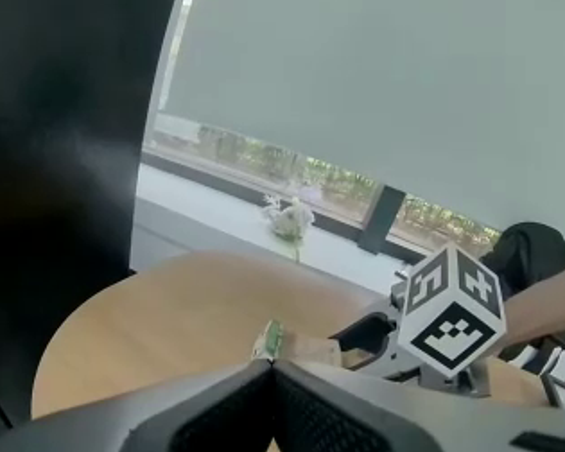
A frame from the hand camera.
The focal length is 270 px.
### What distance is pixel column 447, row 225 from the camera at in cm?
94.0

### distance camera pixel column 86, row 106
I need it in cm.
29.8

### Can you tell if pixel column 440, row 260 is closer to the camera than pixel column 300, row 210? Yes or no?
yes

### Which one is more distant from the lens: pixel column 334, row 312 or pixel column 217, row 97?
pixel column 217, row 97

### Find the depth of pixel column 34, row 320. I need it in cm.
31.4

